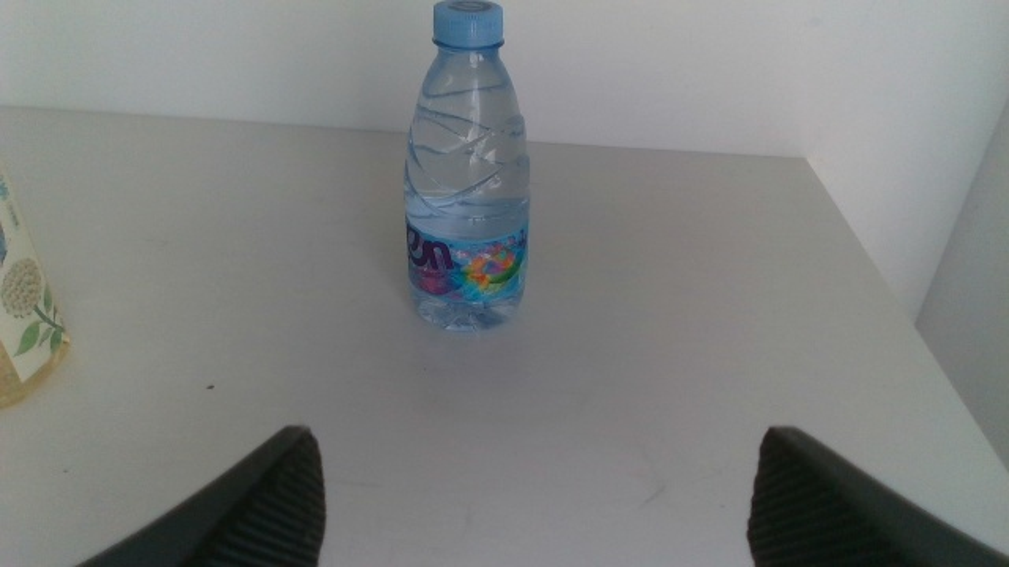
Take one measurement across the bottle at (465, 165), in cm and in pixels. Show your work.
True size ≈ 6.2 cm
Endpoints: (405, 165), (528, 165)
Apparent size = 528 - 405 = 123 px
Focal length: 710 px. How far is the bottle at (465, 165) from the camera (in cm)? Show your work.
Distance = focal length * true size / apparent size = 710 * 6.2 / 123 = 35.8 cm
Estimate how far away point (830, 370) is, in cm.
37.5
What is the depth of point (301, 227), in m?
0.490
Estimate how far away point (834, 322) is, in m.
0.416
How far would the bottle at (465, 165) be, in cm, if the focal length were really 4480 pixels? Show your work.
Distance = focal length * true size / apparent size = 4480 * 6.2 / 123 = 225.8 cm
